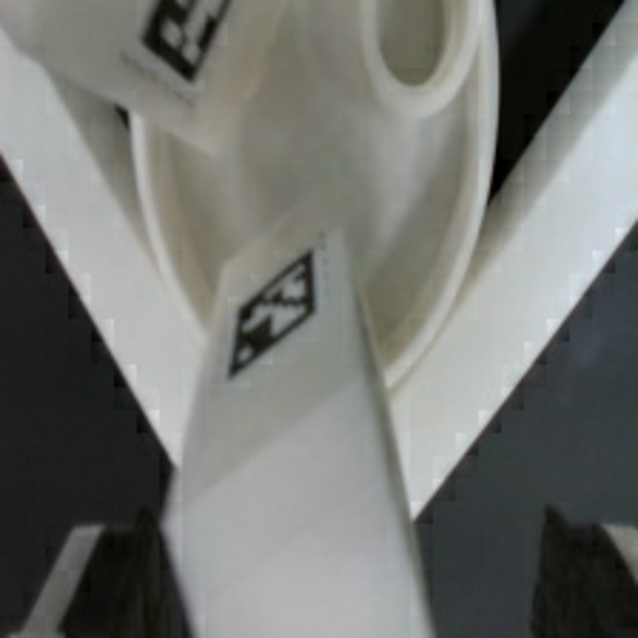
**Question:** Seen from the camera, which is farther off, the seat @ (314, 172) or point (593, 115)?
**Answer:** It's the seat @ (314, 172).

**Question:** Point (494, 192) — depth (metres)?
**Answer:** It's roughly 0.149 m from the lens.

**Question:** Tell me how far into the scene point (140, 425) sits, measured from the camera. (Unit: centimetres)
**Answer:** Looks like 17.1 cm.

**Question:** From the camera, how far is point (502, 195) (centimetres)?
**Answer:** It's about 14.1 cm away.

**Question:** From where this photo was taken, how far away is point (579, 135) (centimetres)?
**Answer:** It's 12.1 cm away.

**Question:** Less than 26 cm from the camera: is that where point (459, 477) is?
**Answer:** yep

